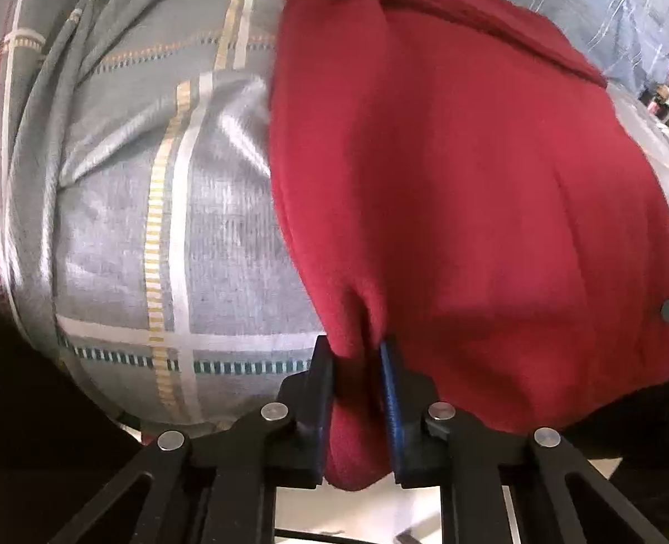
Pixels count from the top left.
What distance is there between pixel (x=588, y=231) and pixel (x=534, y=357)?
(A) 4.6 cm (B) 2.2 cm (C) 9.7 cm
C
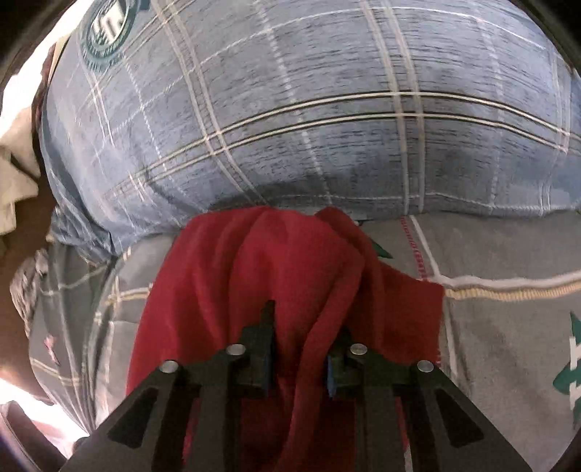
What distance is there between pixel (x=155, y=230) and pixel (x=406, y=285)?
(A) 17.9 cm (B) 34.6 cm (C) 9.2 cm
B
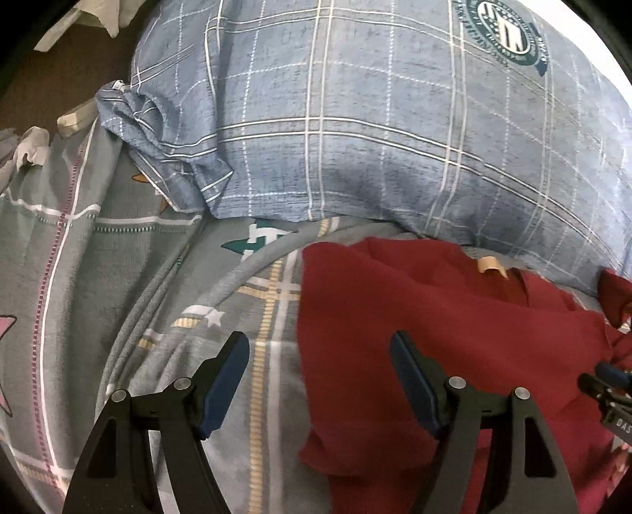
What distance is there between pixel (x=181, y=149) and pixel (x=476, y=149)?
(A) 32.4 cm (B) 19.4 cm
A
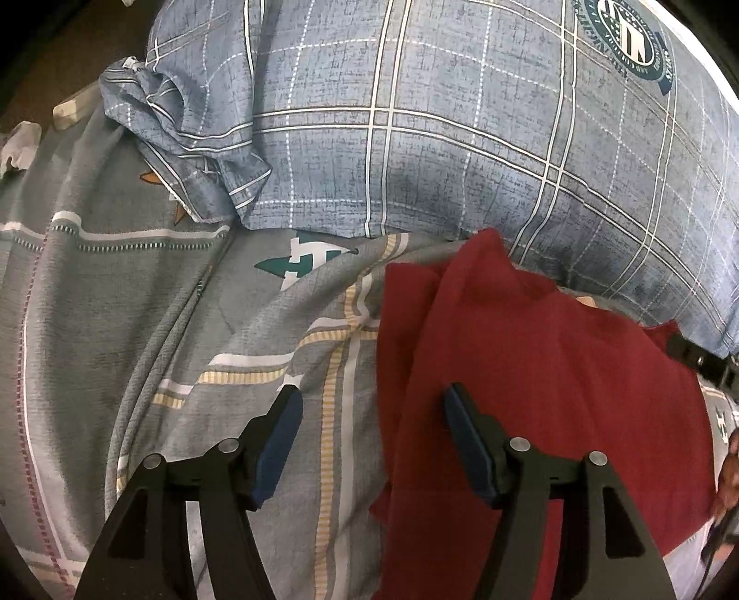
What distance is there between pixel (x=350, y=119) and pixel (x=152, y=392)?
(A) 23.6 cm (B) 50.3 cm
A
